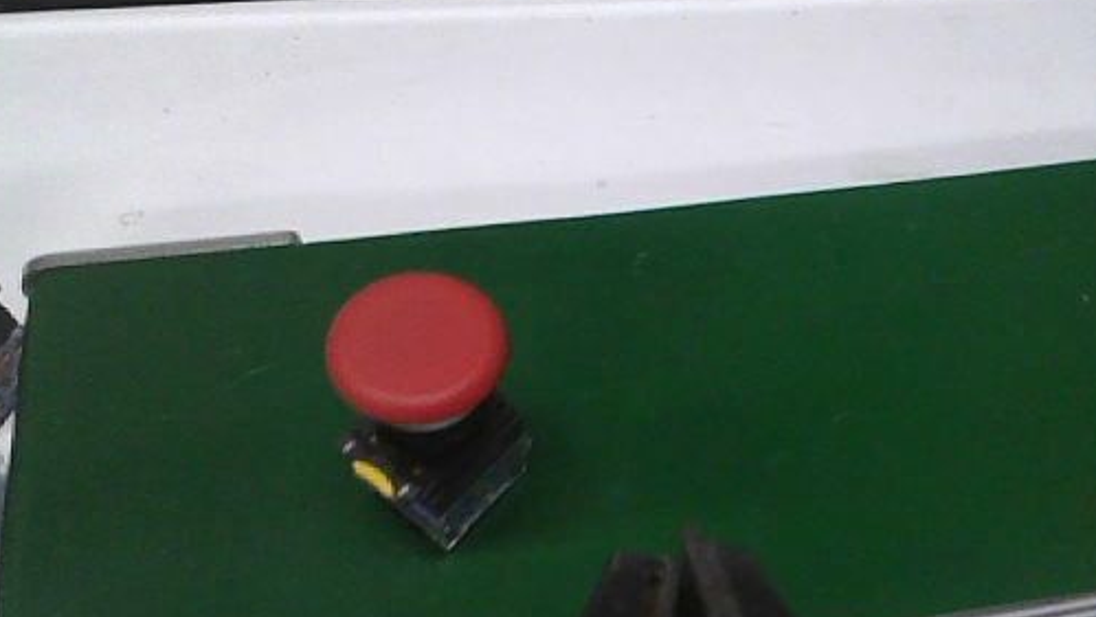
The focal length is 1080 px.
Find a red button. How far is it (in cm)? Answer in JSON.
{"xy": [416, 345], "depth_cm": 23.5}
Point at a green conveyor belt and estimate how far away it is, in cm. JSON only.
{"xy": [888, 385], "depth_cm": 32.6}
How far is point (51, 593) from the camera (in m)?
0.273
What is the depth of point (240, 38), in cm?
46.5
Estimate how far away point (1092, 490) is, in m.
0.313
